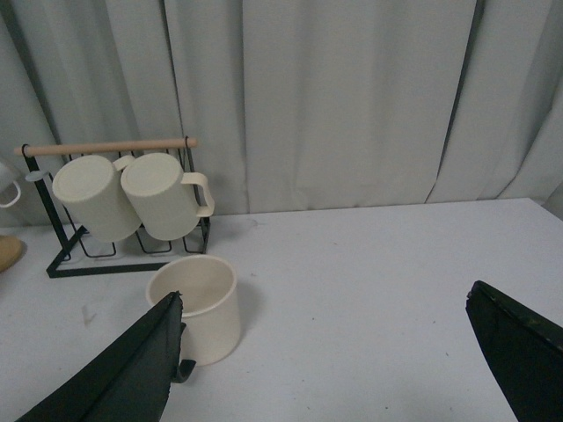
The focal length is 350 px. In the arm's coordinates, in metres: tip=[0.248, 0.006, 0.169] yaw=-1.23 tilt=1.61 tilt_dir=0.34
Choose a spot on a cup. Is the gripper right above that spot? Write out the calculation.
Cup: at (204, 279)
Spot straight below the gripper: below the picture
Gap right in the picture: about -0.109 m
Gap up in the picture: about 0.261 m
Picture right, in the arm's axes = (cos(yaw), sin(yaw)) = (cos(-1.23), sin(-1.23)) = (0.334, -0.942)
Picture up, in the arm's axes = (-sin(yaw), cos(yaw)) = (0.942, 0.334)
Move = gap right * picture right + gap up * picture up = -0.109 * (0.334, -0.942) + 0.261 * (0.942, 0.334) = (0.209, 0.190) m
New position = tip + move = (0.248, 0.006) + (0.209, 0.190) = (0.457, 0.196) m
Distance to move = sqrt(0.209^2 + 0.190^2) = 0.282 m
Lined up (within 0.02 m)? 0.282 >= 0.02, so no
